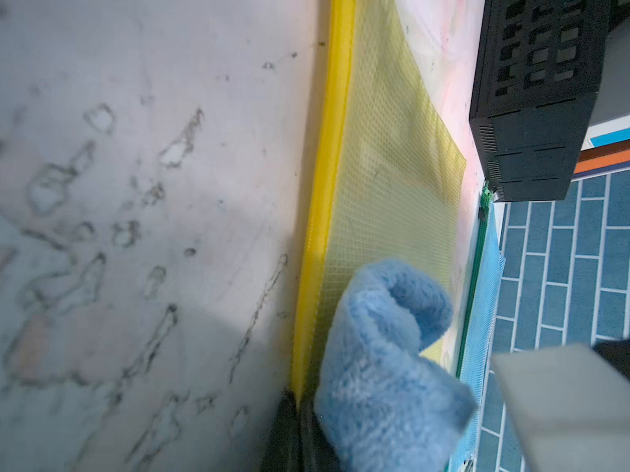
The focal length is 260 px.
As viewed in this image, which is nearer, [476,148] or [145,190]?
[145,190]

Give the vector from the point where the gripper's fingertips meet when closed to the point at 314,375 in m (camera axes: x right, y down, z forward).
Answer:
(0.007, -0.009, 0.002)

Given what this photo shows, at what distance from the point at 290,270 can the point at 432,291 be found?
0.06 metres

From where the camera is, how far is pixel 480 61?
0.30m

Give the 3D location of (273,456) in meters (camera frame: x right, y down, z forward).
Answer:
(-0.010, 0.052, 0.063)

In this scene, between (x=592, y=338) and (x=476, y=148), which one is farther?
(x=592, y=338)

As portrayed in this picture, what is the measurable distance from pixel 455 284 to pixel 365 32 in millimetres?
257

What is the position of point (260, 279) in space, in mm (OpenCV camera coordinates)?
(-17, 13, 81)

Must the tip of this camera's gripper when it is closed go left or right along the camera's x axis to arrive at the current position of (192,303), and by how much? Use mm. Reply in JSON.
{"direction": "left", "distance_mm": 24}

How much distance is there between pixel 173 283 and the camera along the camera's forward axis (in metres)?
0.06

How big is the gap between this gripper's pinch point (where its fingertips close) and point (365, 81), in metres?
0.12

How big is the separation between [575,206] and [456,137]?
596mm

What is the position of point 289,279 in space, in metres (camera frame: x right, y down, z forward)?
(-0.009, 0.014, 0.090)

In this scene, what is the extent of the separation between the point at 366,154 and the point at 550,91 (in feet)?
0.82

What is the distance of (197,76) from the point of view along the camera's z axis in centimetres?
6.4

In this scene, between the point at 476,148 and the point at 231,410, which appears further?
the point at 476,148

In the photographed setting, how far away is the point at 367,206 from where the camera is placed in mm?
116

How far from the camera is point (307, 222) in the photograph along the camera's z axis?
3.74 inches

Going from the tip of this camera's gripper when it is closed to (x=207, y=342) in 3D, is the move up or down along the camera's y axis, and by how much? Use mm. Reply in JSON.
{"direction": "up", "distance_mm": 29}

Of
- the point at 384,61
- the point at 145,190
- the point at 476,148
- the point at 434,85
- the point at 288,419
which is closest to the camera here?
the point at 145,190

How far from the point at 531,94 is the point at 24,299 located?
35.9 centimetres

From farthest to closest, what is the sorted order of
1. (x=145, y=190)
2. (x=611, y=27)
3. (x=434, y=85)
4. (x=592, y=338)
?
(x=592, y=338), (x=611, y=27), (x=434, y=85), (x=145, y=190)

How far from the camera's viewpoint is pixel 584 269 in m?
0.61

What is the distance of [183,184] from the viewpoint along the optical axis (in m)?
0.06

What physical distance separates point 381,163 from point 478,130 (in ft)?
0.80

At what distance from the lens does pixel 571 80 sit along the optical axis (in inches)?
9.95

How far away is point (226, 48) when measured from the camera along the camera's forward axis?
7.0 cm
